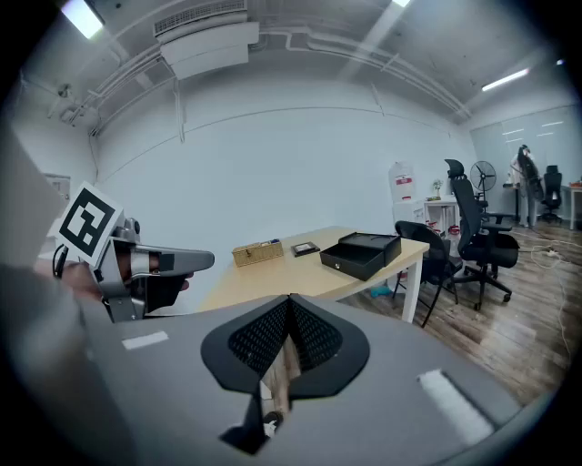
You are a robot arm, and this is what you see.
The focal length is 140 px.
**I wonder if the spot at pixel x=297, y=120 is further away from the camera than the black box at x=364, y=250.**
Yes.

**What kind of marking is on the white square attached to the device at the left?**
a black-and-white square fiducial marker pattern

**dist the spot at pixel x=397, y=126 to the black box at x=364, y=250? Answer in a sentence.**
The distance of the spot at pixel x=397, y=126 from the black box at x=364, y=250 is about 7.3 ft.

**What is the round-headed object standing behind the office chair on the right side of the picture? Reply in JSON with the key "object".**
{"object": "fan"}

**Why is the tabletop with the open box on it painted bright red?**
The tabletop isn't red; it's a light wood or beige colour.

